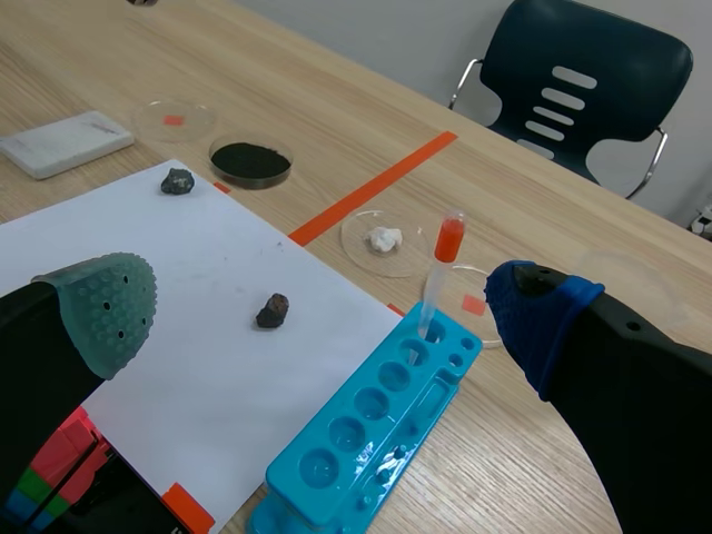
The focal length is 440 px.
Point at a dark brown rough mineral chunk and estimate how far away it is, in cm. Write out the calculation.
Position in the image: (273, 314)
Edge pixels: (263, 327), (286, 297)
Apparent size = √((286 − 263)² + (327 − 297)²) = 38 px
Actual size ≈ 2.8 cm
Depth = focal length × actual size ÷ apparent size = 440 × 2.8 ÷ 38 = 32.4 cm
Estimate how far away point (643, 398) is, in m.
0.070
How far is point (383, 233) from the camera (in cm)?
41.7
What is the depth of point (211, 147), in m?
0.477
